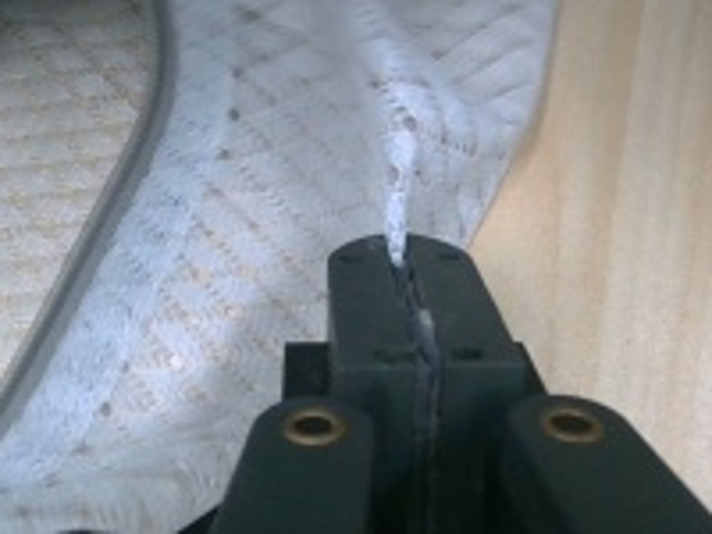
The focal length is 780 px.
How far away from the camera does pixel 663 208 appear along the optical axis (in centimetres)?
11.9

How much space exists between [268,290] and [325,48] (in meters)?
0.04

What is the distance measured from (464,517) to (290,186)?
5.0cm

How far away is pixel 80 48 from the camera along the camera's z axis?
0.12 m

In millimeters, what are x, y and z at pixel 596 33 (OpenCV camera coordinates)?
(40, -39, 128)

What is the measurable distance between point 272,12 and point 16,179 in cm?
4.6

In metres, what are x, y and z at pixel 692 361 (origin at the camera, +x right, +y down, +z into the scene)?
(0.048, 0.013, 0.112)

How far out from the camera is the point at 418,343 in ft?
0.26

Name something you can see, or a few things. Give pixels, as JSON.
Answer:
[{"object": "mesh bag", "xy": [290, 90]}]

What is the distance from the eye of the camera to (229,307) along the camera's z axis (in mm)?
100

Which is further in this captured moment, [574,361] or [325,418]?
[574,361]

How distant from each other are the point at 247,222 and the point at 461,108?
33 millimetres

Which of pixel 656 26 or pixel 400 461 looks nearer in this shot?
pixel 400 461

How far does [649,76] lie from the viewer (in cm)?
12.6

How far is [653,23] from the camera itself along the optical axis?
0.426 ft

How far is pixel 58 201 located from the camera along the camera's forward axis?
109mm

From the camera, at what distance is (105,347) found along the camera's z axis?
3.93 inches
